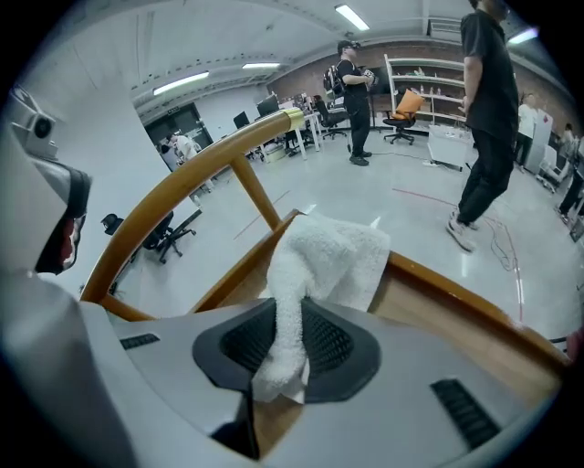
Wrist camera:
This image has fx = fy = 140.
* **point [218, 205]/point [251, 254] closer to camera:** point [251, 254]
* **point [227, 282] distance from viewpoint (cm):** 16
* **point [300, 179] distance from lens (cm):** 188
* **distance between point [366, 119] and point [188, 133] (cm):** 481
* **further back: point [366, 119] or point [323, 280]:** point [366, 119]
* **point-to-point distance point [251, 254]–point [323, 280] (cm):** 11
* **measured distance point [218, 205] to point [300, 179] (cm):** 147
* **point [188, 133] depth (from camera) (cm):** 313
